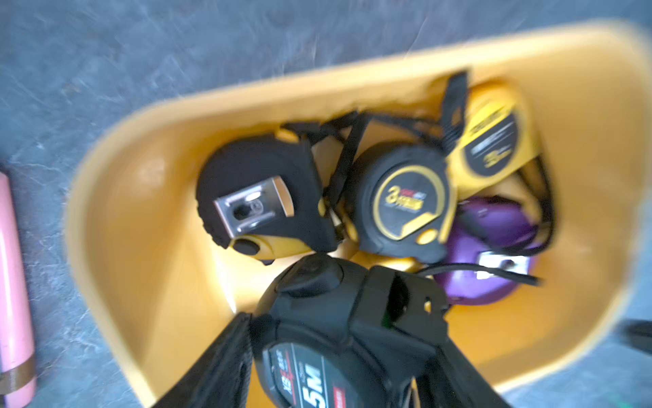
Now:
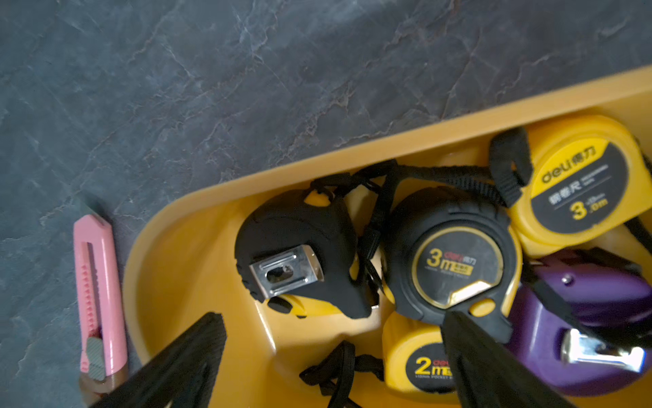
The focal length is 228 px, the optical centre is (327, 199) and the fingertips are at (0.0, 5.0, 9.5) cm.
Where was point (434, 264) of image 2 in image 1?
[392, 200]
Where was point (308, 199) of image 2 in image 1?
[278, 135]
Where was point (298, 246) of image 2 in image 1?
[268, 178]
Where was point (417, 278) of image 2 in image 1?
[378, 213]
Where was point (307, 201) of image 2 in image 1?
[277, 137]
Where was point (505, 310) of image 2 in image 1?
[443, 237]
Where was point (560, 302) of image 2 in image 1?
[480, 228]
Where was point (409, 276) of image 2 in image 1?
[371, 212]
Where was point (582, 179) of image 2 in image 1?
[494, 134]
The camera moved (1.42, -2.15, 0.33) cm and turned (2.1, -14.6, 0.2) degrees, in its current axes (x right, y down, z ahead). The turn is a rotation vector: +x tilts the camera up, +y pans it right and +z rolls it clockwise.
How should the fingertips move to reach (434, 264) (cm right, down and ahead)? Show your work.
In image 1: (392, 200)
Lens distortion: small, but non-square pixels can throw off triangulation
Depth ~ 10.5 cm
Right of the camera ~ 4.9 cm
Down from the camera ~ 2.8 cm
Offset = (right, down, depth) - fingertips = (4.9, 2.8, 10.5) - (0.0, 5.0, 9.5) = (4.9, -2.2, 1.0) cm
Would closing now pinch that exact spot? no
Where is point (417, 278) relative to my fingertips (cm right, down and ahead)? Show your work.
In image 1: (378, 213)
Lens distortion: small, but non-square pixels can throw off triangulation
Depth ~ 10.6 cm
Right of the camera ~ 4.2 cm
Down from the camera ~ 3.5 cm
Offset = (right, down, depth) - fingertips = (4.2, 3.5, 10.6) - (0.0, 5.0, 9.5) = (4.2, -1.5, 1.1) cm
Would closing now pinch that exact spot? no
